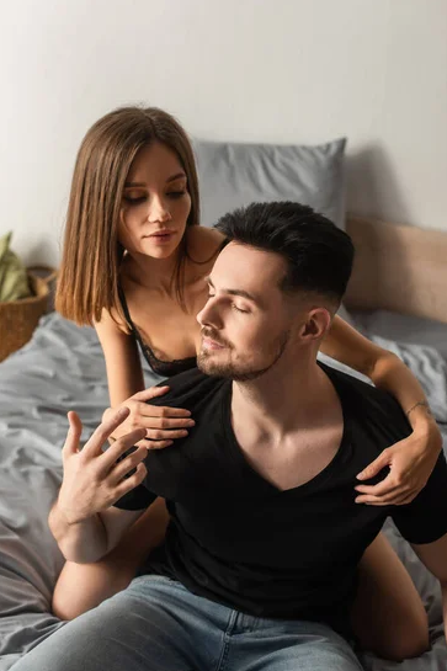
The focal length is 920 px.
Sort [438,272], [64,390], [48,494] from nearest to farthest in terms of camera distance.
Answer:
[48,494] < [64,390] < [438,272]

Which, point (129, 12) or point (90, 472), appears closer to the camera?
point (90, 472)

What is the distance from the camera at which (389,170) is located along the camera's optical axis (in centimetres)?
280

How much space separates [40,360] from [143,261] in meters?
0.78

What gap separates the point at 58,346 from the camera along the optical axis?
8.18ft

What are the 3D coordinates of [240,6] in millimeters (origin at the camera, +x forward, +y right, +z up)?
(2753, 52, 982)

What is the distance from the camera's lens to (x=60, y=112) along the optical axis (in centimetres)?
303

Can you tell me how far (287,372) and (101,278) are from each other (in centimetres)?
50

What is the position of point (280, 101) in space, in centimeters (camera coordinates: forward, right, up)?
(282, 17, 72)

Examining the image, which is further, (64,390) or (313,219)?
(64,390)

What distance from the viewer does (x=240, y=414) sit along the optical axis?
4.33 feet

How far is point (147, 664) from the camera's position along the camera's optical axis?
1.22m

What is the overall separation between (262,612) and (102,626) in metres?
0.23

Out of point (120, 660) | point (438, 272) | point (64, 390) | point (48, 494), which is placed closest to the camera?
point (120, 660)

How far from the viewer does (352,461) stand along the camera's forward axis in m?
1.28

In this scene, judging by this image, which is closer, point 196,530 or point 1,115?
point 196,530

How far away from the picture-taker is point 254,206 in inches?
50.2

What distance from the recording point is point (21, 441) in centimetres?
196

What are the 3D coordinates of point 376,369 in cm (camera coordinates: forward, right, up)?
(147, 24, -6)

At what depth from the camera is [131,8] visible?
2845mm

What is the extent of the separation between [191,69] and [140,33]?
19 centimetres

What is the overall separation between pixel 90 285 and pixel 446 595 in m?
0.80

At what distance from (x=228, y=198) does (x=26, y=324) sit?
2.67ft
